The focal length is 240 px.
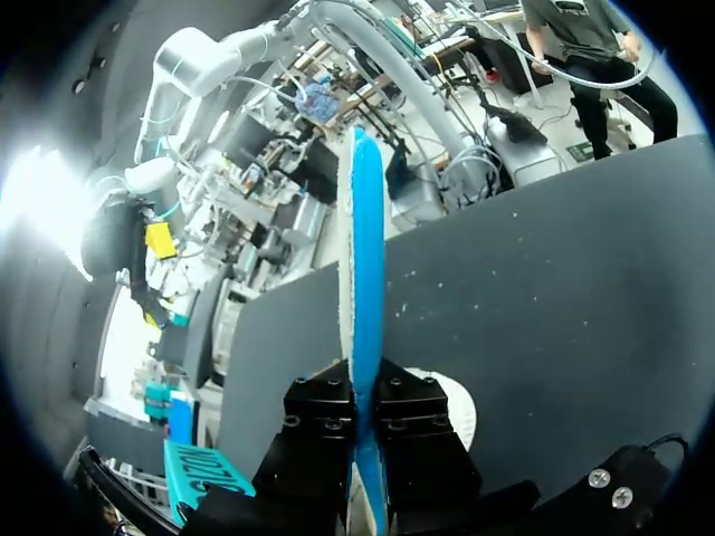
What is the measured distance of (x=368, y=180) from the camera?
0.070 meters

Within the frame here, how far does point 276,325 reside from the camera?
41.3 centimetres

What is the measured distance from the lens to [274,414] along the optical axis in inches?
12.09

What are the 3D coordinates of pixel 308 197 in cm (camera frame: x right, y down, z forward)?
(-51.1, -72.0, 207.7)

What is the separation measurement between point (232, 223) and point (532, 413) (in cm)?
436.2

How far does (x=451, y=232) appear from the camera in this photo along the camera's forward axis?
237mm

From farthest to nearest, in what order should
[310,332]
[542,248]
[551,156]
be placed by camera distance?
[551,156], [310,332], [542,248]

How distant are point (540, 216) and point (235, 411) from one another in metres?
0.625

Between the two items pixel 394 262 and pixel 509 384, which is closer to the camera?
pixel 509 384

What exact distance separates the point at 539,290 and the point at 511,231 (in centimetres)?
6.5

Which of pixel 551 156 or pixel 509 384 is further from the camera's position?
pixel 551 156

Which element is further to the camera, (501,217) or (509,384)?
(501,217)

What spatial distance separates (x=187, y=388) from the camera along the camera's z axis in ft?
3.298

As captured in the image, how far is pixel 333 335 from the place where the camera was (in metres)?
0.294

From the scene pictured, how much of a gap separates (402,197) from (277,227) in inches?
48.86

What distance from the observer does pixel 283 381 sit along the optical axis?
0.328 metres

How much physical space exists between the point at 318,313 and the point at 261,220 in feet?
6.538

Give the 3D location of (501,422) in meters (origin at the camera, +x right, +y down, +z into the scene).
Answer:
(0.101, 0.109, 0.127)

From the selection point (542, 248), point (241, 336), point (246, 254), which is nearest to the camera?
point (542, 248)

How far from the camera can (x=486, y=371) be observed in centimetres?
15.5

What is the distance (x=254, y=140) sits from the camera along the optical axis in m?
1.721

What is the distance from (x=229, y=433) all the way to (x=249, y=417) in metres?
0.138

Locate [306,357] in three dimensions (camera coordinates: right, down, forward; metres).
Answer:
(-0.080, 0.117, 0.311)
